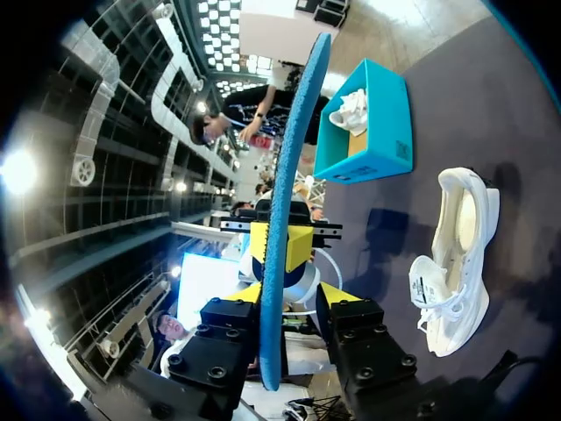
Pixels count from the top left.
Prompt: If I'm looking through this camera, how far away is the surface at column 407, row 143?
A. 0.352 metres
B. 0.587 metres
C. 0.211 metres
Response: A

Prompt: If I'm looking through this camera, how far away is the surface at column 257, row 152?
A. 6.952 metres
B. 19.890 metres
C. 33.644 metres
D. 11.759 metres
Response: A

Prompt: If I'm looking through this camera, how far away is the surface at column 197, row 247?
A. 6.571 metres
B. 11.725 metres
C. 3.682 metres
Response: A

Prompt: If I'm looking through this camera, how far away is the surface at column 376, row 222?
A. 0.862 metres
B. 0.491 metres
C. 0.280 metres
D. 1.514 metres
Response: B

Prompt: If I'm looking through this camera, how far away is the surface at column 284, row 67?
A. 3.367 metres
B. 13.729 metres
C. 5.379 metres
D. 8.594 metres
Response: C

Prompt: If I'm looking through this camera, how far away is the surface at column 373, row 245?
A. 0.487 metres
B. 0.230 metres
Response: A

